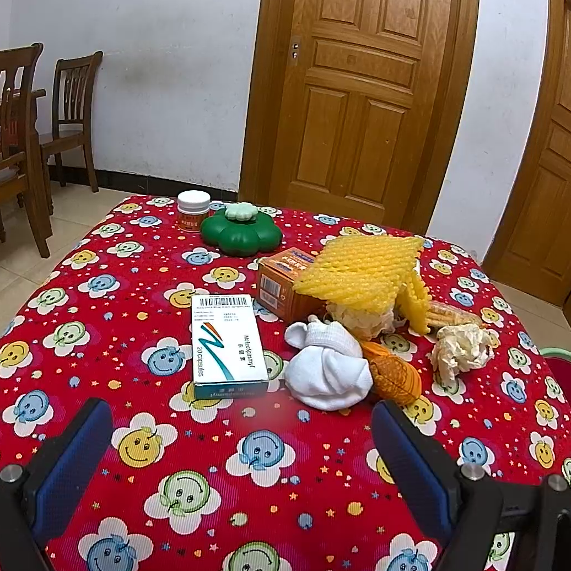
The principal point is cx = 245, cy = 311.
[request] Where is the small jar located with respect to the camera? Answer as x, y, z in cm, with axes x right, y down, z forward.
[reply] (-5.8, -11.6, 39.4)
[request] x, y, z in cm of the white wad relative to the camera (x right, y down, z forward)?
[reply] (5.2, 3.7, 21.2)
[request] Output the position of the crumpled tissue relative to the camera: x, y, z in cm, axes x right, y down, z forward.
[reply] (17.5, 3.3, 22.9)
